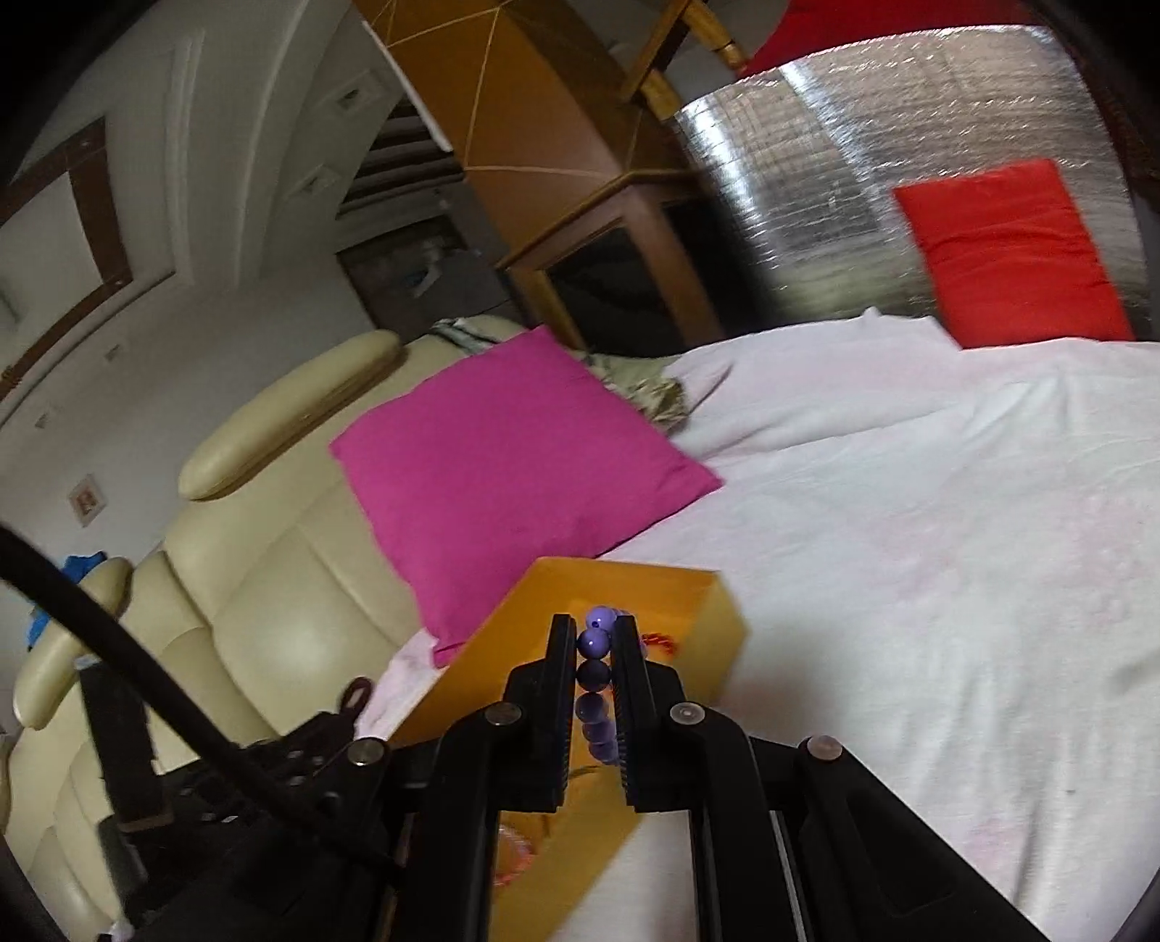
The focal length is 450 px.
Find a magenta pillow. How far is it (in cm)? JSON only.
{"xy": [509, 459], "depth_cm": 50.5}
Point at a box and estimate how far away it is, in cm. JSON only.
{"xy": [702, 619], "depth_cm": 25.3}
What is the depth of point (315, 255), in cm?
328.0
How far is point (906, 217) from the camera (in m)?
0.55
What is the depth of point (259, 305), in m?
2.96
